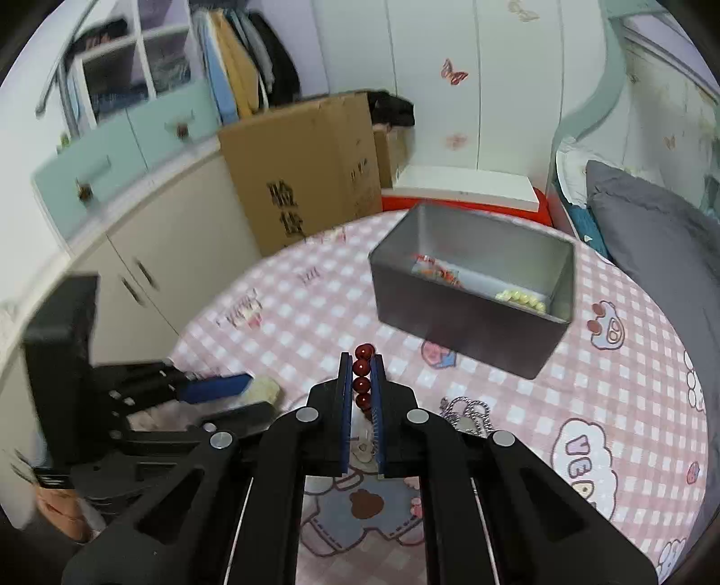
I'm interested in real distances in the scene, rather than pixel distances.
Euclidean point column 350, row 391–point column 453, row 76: 134.9cm
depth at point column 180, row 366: 22.3cm
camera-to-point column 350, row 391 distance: 9.5cm
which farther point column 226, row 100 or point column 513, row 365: point column 226, row 100
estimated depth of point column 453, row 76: 90.3cm
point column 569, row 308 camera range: 13.6cm
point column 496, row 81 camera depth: 84.0cm
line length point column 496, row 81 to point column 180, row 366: 140.6cm
